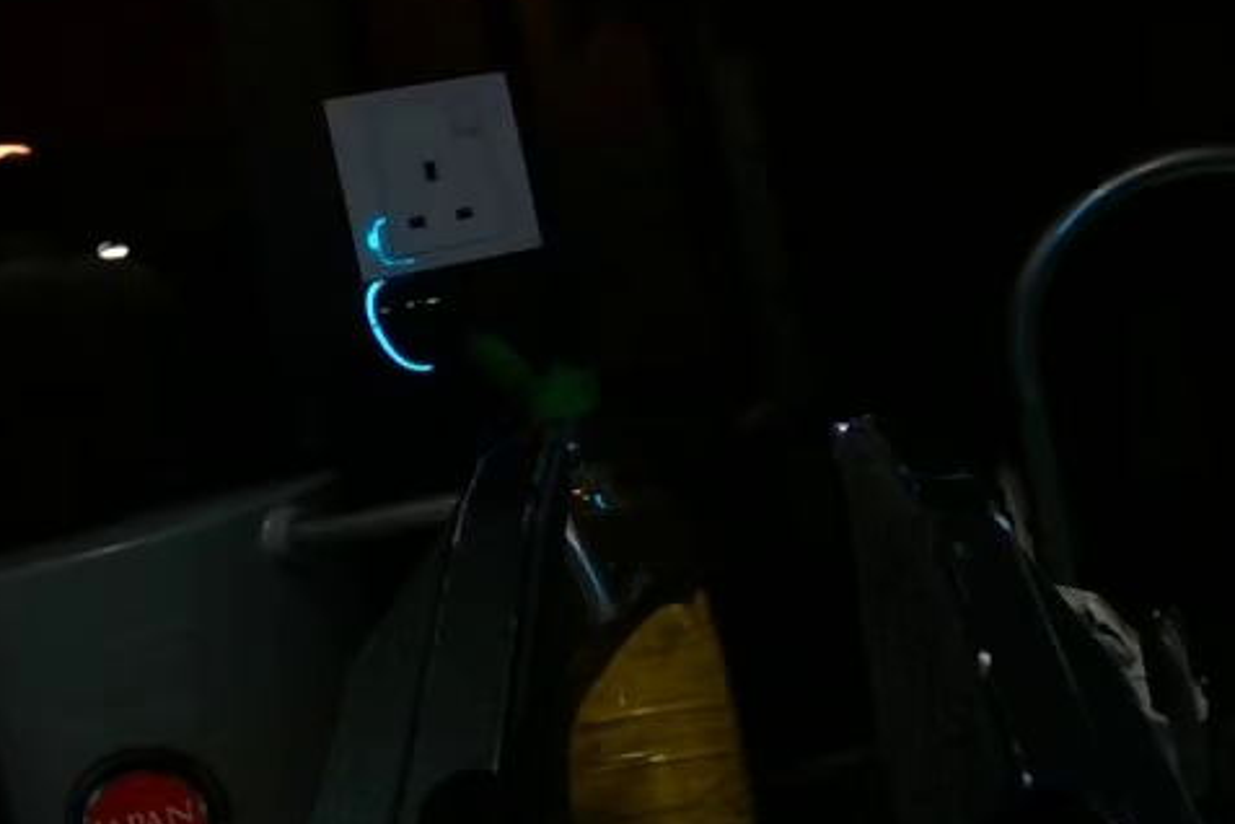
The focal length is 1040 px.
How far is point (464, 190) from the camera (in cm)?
48.2
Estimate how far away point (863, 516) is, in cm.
9.5
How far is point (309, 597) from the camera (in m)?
0.34
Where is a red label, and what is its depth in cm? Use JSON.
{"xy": [143, 817], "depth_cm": 31.0}
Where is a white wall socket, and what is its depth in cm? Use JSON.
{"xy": [431, 164], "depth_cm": 48.2}
